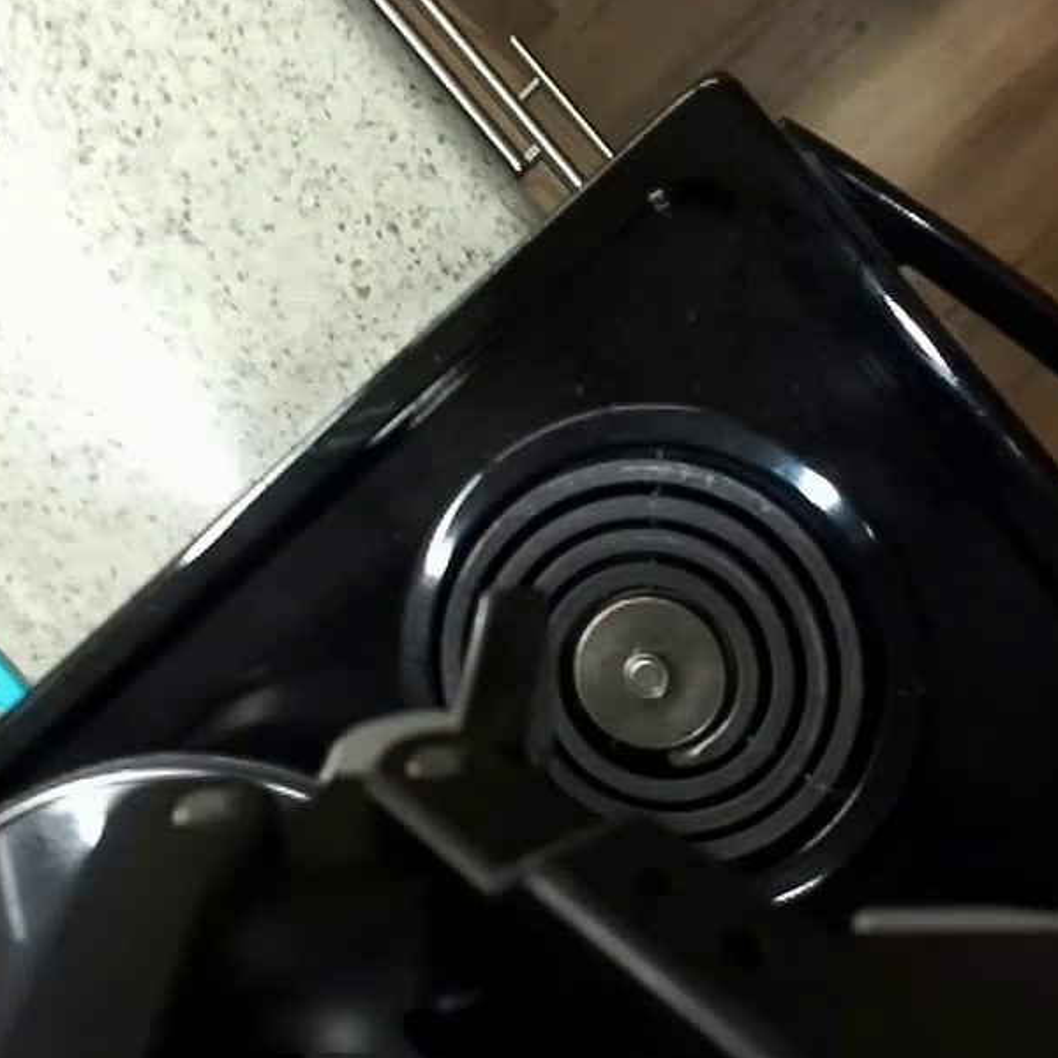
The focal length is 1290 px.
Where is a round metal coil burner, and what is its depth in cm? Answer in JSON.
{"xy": [723, 706], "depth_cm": 45.4}
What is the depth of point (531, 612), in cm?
15.1
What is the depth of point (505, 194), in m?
0.499
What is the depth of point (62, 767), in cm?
51.1
